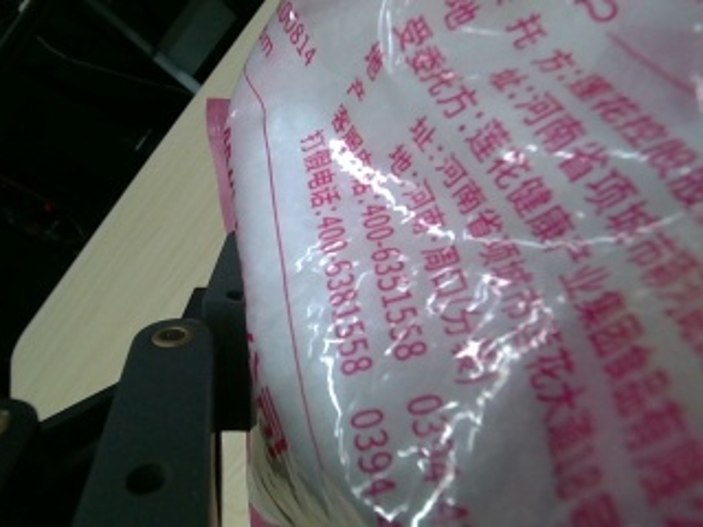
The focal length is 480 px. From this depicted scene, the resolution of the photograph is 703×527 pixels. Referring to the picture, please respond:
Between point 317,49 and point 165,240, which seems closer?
point 317,49

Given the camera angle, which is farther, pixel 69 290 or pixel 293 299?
pixel 69 290

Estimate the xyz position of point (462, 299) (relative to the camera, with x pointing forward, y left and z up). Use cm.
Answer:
(6.5, -1.5, -0.5)

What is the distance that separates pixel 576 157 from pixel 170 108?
194.8 cm

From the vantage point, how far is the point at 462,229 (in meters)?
0.069

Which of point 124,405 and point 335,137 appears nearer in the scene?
point 124,405

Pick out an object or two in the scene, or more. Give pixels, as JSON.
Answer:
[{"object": "printed film", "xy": [526, 275]}]

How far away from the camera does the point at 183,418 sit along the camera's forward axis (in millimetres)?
60

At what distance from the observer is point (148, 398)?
0.062 meters

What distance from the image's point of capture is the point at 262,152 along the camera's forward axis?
9.0 centimetres

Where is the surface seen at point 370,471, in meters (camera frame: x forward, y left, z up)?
(0.061, -0.002, -0.026)

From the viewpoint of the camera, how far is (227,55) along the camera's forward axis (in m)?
0.446

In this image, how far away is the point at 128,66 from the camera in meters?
1.432

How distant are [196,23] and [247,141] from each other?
5.450 feet

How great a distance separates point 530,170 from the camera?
0.066 meters

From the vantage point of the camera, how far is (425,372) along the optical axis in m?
0.062

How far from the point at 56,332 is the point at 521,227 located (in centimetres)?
45.3

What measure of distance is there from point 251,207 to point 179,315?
23.8cm
